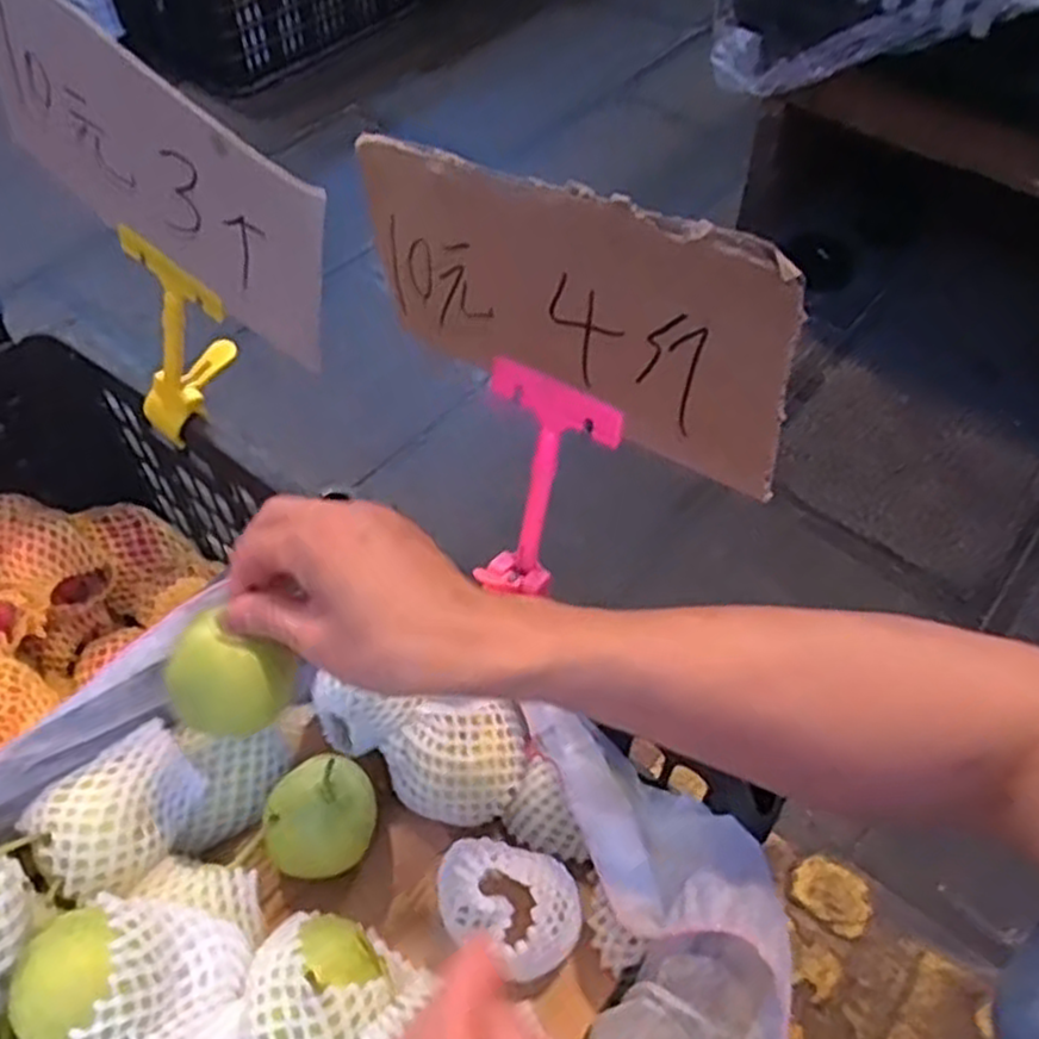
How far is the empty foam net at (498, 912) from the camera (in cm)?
44.4
